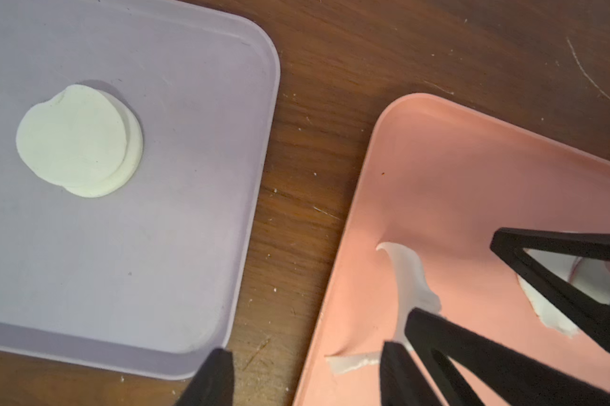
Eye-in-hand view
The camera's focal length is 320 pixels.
Is the dough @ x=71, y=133 left of the robot's gripper in this frame? (Y/N)
Y.
If the gripper has to get away from the dough, which way should it move vertically in the image, down or up?
Down.
